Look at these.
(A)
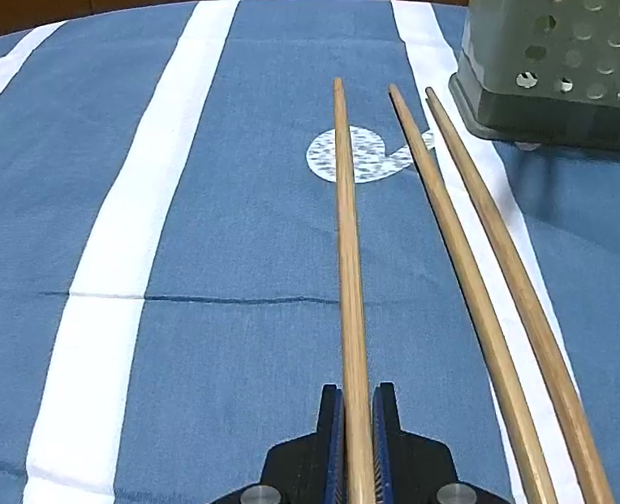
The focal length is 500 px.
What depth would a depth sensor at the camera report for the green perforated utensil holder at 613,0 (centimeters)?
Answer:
15.6
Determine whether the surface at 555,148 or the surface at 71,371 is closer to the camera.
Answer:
surface at 71,371
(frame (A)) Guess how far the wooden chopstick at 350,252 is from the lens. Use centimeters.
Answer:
15.7
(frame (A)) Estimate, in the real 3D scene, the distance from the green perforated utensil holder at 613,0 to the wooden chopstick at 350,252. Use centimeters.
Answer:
14.8
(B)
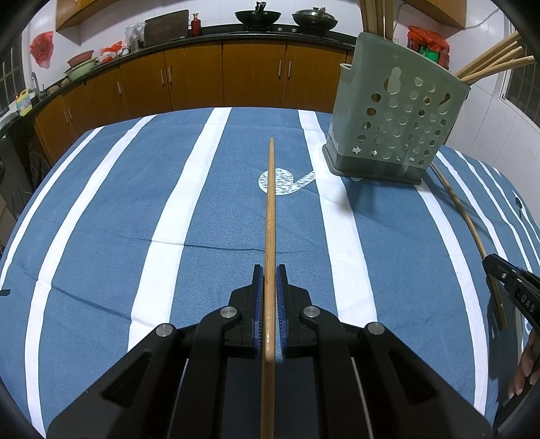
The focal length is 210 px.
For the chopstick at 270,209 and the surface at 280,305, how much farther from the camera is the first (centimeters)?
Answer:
7.2
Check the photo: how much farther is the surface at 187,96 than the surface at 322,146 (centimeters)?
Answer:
90.0
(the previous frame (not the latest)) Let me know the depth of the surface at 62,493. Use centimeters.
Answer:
11.1
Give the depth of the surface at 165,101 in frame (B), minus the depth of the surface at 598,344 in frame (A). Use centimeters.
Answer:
99.7
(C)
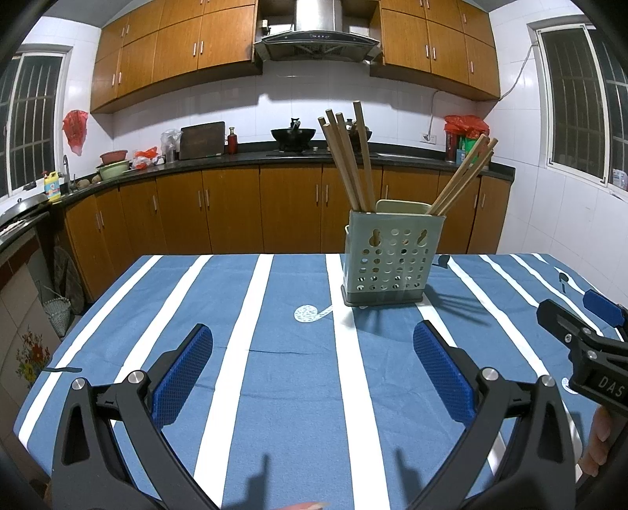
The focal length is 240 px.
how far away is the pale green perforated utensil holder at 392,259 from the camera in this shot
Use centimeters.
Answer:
31.8
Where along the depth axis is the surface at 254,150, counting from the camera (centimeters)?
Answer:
181.5
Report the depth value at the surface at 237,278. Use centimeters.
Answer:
40.9
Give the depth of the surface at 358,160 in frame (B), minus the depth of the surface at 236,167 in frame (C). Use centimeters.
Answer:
-117.3
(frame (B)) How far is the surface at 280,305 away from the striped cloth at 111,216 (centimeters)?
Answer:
16.9
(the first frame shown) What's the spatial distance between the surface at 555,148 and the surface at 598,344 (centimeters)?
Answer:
10.7
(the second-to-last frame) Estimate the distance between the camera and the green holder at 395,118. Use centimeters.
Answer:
14.8
